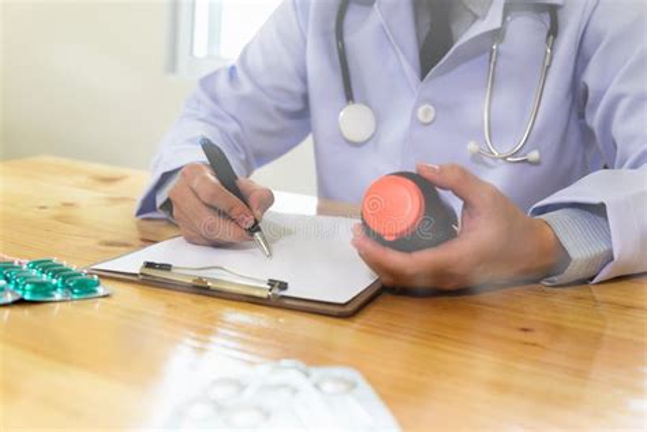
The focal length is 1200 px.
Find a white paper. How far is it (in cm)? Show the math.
Location: (290, 261)
Opposite edges: (93, 267), (374, 275)
Size in the image = sqrt((374 - 93)^2 + (275 - 267)^2) = 281 px
Real size ≈ 24.7 cm
Depth = focal length * real size / size in the image = 1200 * 24.7 / 281 = 105.5 cm
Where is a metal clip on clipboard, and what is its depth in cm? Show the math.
Location: (213, 282)
Opposite edges: (139, 268), (284, 290)
Size in the image = sqrt((284 - 139)^2 + (290 - 268)^2) = 147 px
Real size ≈ 11.9 cm
Depth = focal length * real size / size in the image = 1200 * 11.9 / 147 = 97.1 cm
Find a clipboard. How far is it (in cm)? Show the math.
Location: (260, 286)
Opposite edges: (90, 267), (369, 270)
Size in the image = sqrt((369 - 90)^2 + (270 - 267)^2) = 279 px
Real size ≈ 23.2 cm
Depth = focal length * real size / size in the image = 1200 * 23.2 / 279 = 99.8 cm
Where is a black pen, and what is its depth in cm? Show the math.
Location: (232, 187)
Opposite edges: (204, 137), (270, 257)
Size in the image = sqrt((270 - 204)^2 + (257 - 137)^2) = 137 px
Real size ≈ 13.5 cm
Depth = focal length * real size / size in the image = 1200 * 13.5 / 137 = 118.2 cm
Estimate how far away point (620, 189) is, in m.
1.095
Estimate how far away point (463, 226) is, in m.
0.999
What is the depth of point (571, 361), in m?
0.886
